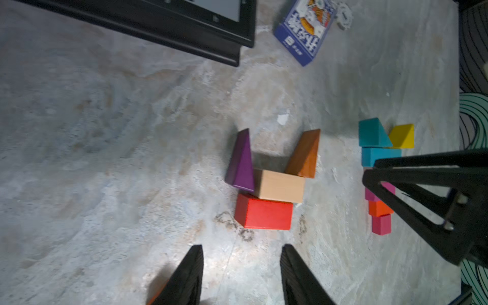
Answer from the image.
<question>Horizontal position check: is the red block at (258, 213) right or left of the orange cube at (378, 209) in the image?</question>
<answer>left</answer>
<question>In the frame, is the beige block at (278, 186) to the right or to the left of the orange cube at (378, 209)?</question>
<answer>left</answer>
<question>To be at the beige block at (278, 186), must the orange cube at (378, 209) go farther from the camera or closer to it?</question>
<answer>closer</answer>
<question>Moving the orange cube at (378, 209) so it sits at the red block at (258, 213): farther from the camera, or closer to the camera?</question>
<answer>closer</answer>
